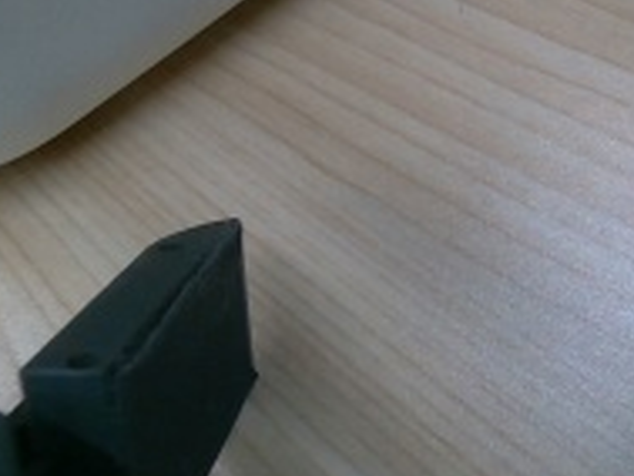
* **spatial distance the spot at pixel 286,360 to the spot at pixel 28,68 (centimetres):** 5.5
* **the spot at pixel 286,360 camera distance (centimetres):** 10.9
* **the spot at pixel 367,253 depth estimate (centimetres):** 11.5
* **the spot at pixel 565,172 depth (centimetres):** 11.6
* **the spot at pixel 367,253 to the spot at pixel 283,303 dist (centimetres):** 1.5
* **the spot at pixel 420,155 distance from the spot at pixel 551,370 (centimetres):** 4.2
